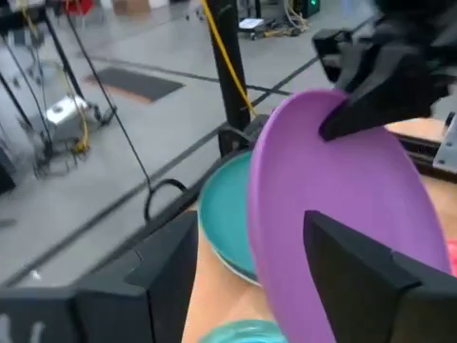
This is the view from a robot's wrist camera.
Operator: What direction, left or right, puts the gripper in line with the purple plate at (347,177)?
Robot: Right, I think.
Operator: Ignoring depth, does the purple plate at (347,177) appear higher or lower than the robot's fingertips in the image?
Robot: The purple plate at (347,177) is higher in the image.
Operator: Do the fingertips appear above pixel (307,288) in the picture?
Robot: Yes.
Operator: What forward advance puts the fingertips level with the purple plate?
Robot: About 12.5 cm, forward only.
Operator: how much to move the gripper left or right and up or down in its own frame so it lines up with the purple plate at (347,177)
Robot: It's 8.6 cm to the right and 2.7 cm down.
